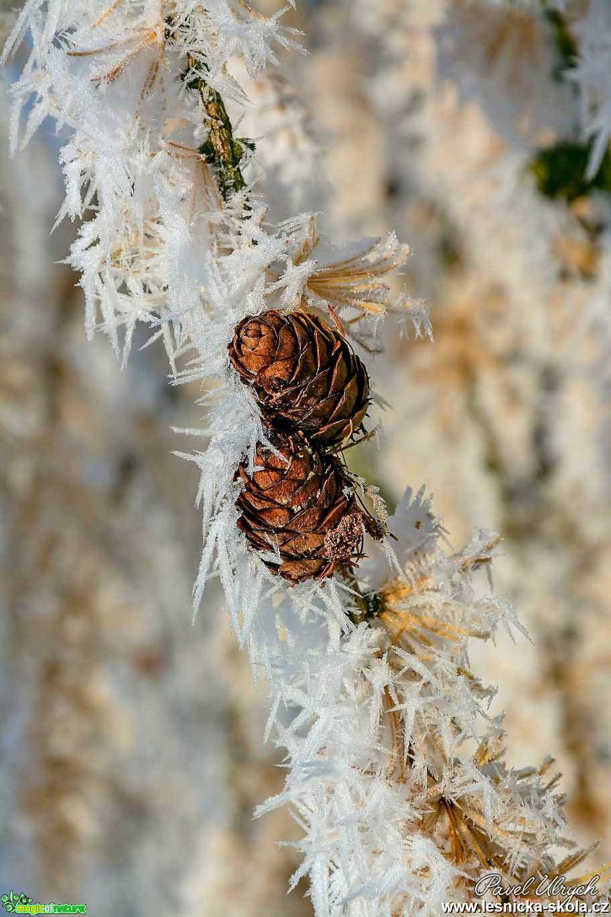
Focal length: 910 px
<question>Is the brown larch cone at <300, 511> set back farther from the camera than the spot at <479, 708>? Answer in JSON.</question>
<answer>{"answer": false}</answer>
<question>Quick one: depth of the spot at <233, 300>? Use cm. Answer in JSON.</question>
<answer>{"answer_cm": 17.4}</answer>
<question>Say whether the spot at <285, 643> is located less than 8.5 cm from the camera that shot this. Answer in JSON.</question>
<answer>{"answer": false}</answer>
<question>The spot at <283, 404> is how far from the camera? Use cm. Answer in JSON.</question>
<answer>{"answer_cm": 16.1}</answer>
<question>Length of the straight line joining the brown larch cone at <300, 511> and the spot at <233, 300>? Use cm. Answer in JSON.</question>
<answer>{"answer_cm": 4.3}</answer>
